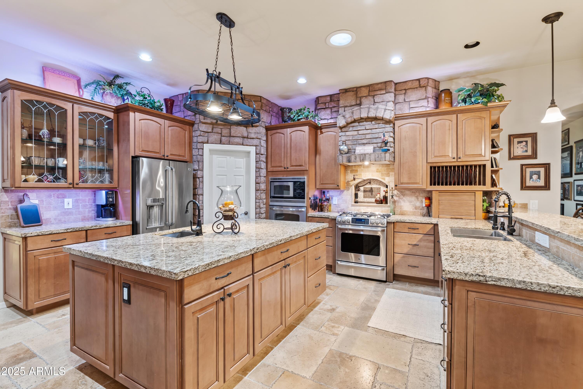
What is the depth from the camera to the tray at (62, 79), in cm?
328.7
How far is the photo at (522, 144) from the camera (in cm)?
368.8
